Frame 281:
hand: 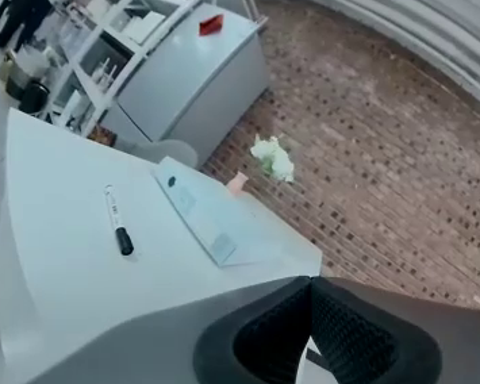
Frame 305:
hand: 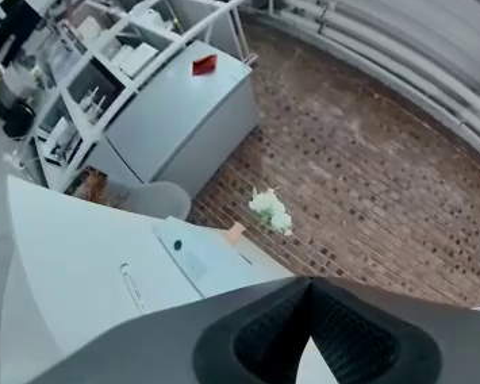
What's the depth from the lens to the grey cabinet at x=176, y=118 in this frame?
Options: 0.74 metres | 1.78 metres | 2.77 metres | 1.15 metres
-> 1.15 metres
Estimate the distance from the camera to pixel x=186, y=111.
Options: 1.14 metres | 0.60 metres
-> 1.14 metres
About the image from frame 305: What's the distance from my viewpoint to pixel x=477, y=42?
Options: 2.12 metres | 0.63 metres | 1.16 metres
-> 0.63 metres
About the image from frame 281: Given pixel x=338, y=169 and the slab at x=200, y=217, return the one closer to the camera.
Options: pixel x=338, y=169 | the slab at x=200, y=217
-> the slab at x=200, y=217
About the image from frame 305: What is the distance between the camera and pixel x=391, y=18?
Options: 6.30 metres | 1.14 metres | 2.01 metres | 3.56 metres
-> 1.14 metres
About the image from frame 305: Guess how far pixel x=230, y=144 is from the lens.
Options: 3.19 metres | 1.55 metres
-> 1.55 metres
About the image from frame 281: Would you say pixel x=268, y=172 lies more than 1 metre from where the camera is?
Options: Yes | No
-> No
